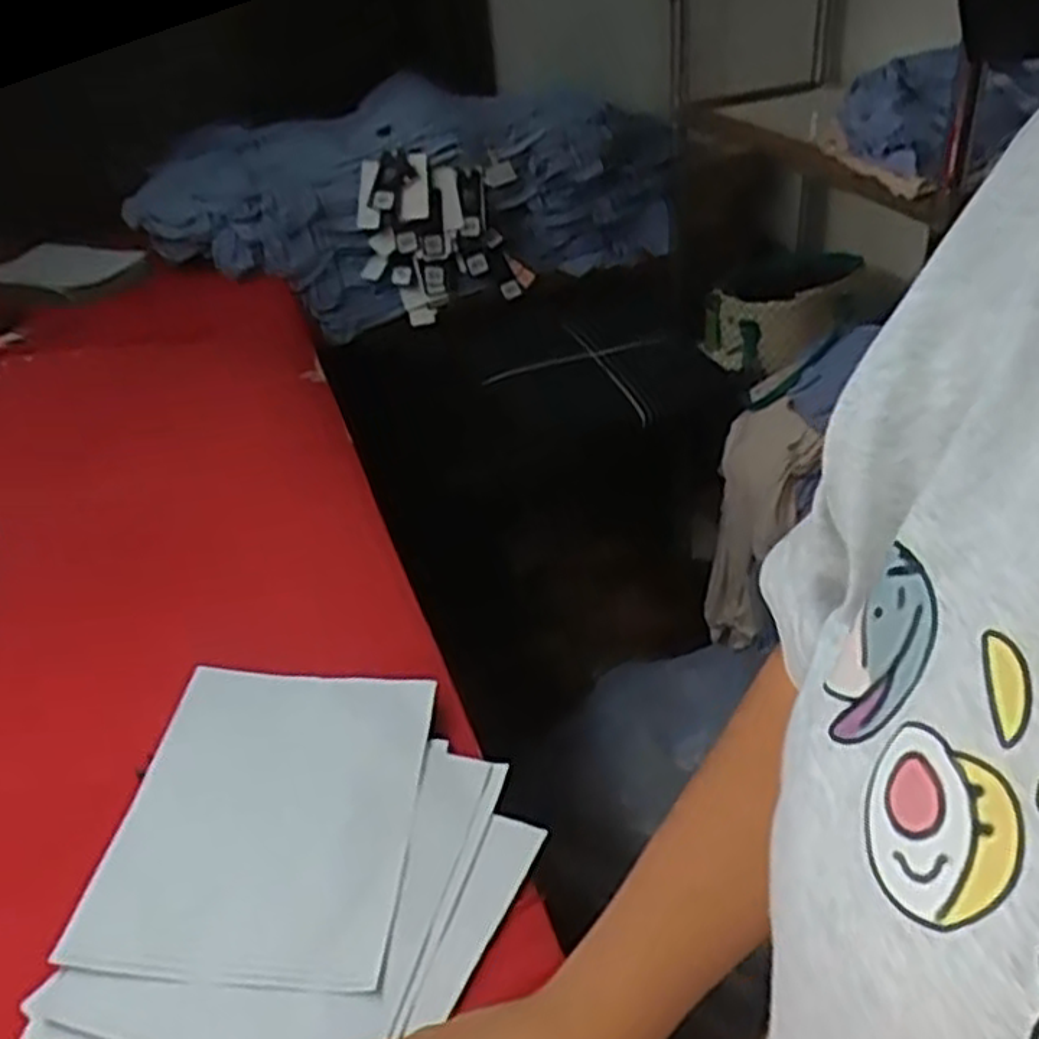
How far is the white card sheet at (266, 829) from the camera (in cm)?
66.2
